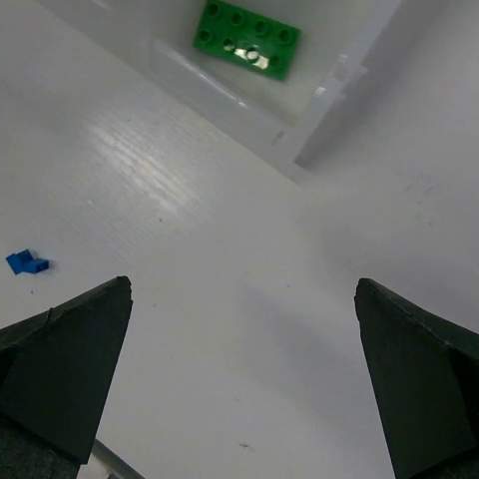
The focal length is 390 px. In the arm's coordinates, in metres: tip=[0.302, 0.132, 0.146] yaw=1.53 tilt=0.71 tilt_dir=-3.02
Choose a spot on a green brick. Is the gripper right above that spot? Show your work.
Green brick: pixel (233, 34)
Where the gripper would land: (276, 230)
Gap right in the picture ≈ -0.026 m
Gap up in the picture ≈ 0.129 m
Picture right, in the arm's axes = (cos(yaw), sin(yaw)) = (cos(1.53), sin(1.53)) = (0.041, 0.999)
Picture up, in the arm's axes = (-sin(yaw), cos(yaw)) = (-0.999, 0.041)
Move = gap right × picture right + gap up × picture up = -0.026 × (0.041, 0.999) + 0.129 × (-0.999, 0.041) = (-0.130, -0.021) m
Target = tip + move = (0.302, 0.132) + (-0.130, -0.021) = (0.172, 0.111) m
Distance to move = √((-0.130)² + (-0.021)²) = 0.132 m
Lined up (within 0.02 m)? 0.132 ≥ 0.02, so no
